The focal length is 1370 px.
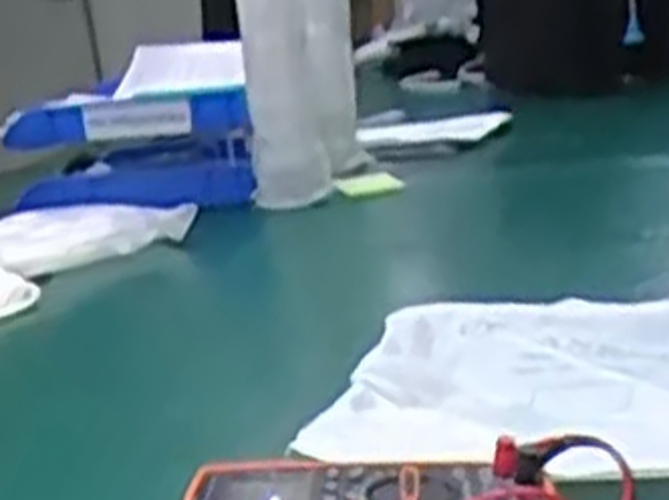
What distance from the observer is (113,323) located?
131.1cm

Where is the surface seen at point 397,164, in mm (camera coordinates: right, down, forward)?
(72, -97, 1561)

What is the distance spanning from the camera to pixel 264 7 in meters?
1.388

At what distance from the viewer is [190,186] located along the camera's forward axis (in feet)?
5.155

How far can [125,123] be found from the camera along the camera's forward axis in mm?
1491

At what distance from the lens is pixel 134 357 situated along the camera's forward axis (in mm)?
1290

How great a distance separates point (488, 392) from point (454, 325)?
74 millimetres

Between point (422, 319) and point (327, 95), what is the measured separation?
23.12 inches

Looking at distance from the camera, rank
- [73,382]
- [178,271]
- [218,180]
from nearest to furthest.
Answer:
[73,382]
[178,271]
[218,180]

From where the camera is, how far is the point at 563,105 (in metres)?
1.979

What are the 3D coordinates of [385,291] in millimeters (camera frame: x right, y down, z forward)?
(56, 45, 1504)

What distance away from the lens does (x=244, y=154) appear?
146.5 cm

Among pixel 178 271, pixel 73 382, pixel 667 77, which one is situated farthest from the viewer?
pixel 667 77

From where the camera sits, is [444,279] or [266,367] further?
[444,279]

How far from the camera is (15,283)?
1.220m

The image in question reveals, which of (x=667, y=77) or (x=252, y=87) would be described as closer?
(x=252, y=87)

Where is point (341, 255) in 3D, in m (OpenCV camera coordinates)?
(0.007, 0.005, 1.479)

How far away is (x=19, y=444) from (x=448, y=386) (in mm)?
488

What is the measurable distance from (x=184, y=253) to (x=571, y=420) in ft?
2.008

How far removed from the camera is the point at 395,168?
5.103ft

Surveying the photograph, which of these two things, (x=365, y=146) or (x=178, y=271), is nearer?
(x=178, y=271)

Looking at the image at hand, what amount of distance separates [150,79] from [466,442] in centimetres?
92.2

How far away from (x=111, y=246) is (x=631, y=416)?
24.89 inches
